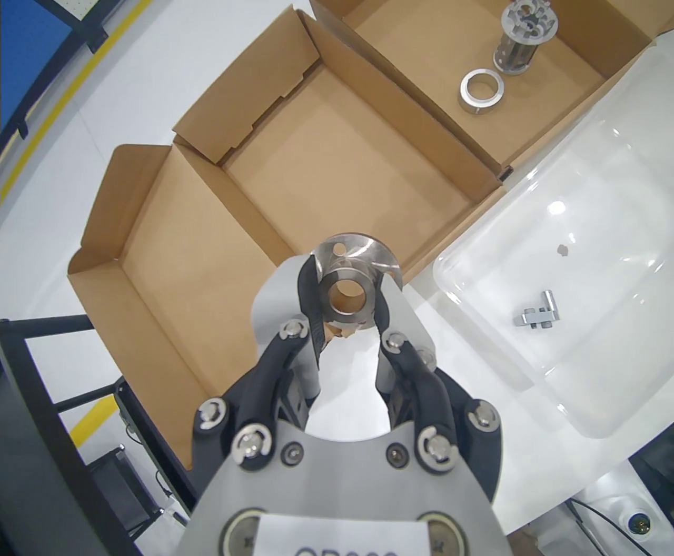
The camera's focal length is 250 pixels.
I need to know if the surface at (516, 255) is closer than 10 cm to the camera.
Answer:
nope
Is the surface at (252, 390) in excess of 3.7 cm from the lens?
Answer:
yep
Which has more distance from the camera: the surface at (339, 522) or the surface at (477, 210)?
Answer:
the surface at (477, 210)
Along the optical axis, what's the offset from the surface at (468, 445) to the surface at (64, 246)?
Answer:
93.0 cm
How far off is the surface at (454, 419) from whoever took this picture?
Answer:
7.3 cm
Distance of the surface at (252, 390) relative to the surface at (468, 445)?
Answer:
6.3 cm
